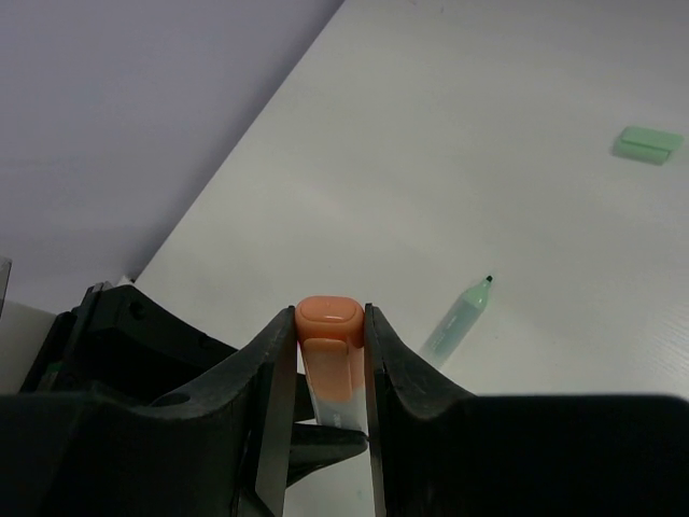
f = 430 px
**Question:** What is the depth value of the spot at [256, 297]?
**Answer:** around 51.5 cm

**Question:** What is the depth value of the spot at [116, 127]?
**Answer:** around 54.3 cm

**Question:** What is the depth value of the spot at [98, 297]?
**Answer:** around 16.9 cm

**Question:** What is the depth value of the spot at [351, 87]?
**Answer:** around 55.7 cm

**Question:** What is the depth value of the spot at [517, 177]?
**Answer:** around 40.2 cm

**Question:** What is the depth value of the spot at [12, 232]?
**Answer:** around 52.8 cm

